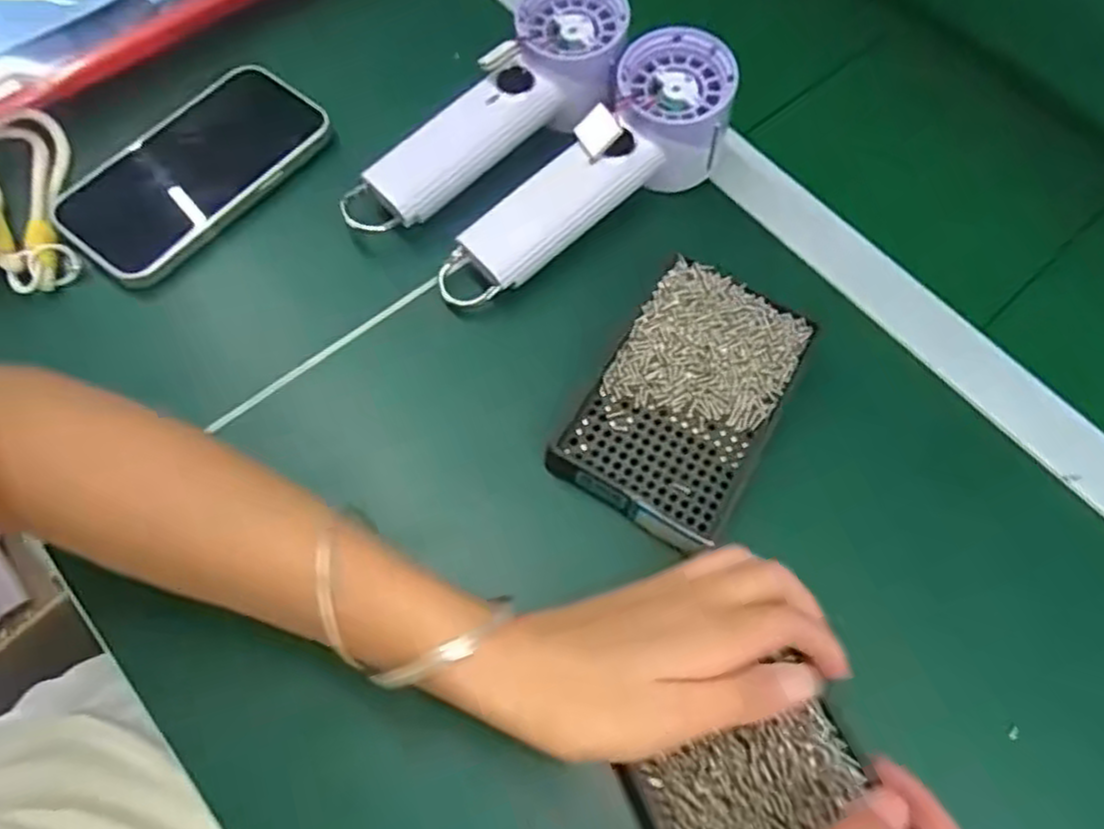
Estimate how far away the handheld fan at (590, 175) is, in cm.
40.4
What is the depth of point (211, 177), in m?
0.39
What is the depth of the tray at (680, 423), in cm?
36.1
